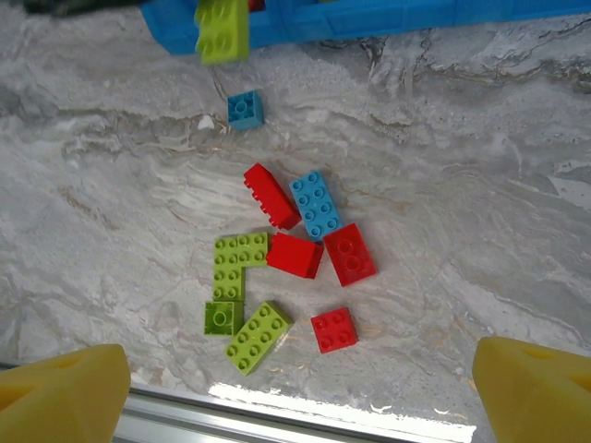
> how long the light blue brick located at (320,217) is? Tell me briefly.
Approximately 0.061 m.
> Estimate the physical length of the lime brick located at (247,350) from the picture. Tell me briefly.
Around 0.065 m, longest side.
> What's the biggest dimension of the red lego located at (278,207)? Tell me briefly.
Estimated 0.070 m.
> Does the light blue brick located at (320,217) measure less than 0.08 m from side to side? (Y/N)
Y
